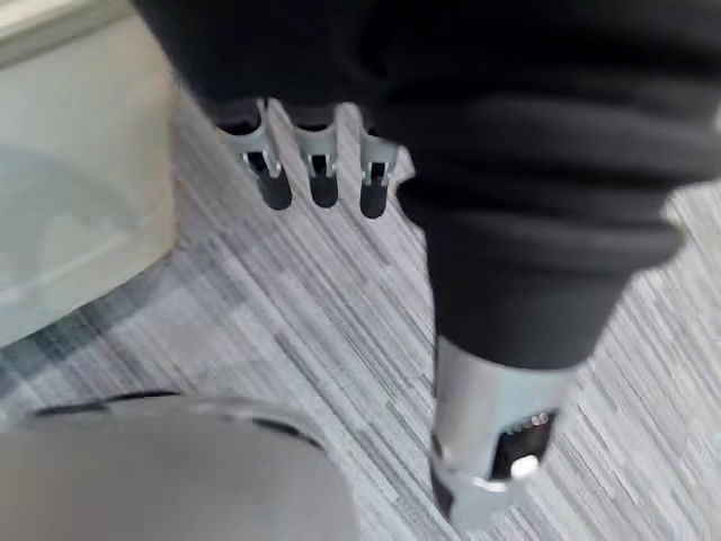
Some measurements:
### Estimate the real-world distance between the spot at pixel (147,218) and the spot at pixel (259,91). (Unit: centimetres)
Approx. 30.7cm.

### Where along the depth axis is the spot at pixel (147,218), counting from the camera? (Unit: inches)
Approx. 12.6in.

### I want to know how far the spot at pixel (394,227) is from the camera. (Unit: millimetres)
Approx. 683mm.

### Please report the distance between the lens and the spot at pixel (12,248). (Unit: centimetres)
Approx. 24.1cm.

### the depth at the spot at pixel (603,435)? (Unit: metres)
Approx. 0.667m.

